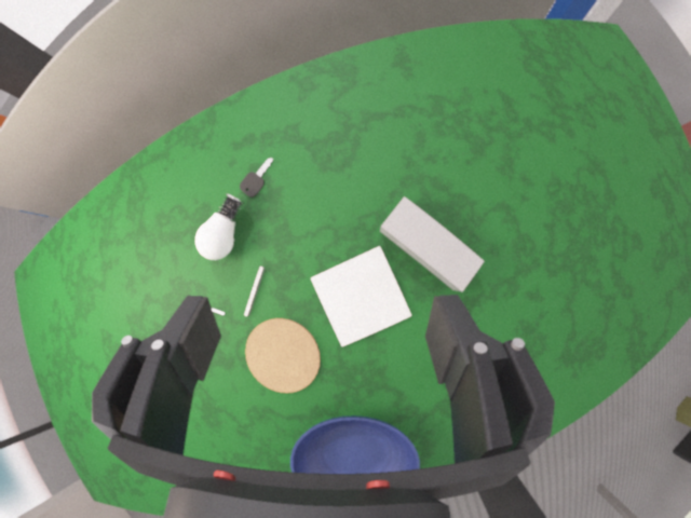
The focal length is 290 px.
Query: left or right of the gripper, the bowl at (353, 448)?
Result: Relative to the gripper, the bowl at (353, 448) is on the right.
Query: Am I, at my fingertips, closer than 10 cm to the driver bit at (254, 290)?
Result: no
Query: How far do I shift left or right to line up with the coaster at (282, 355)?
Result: Compared with the fingertips, the coaster at (282, 355) sits off to the side by 6.0 cm left.
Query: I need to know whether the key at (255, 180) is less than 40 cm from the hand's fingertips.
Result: yes
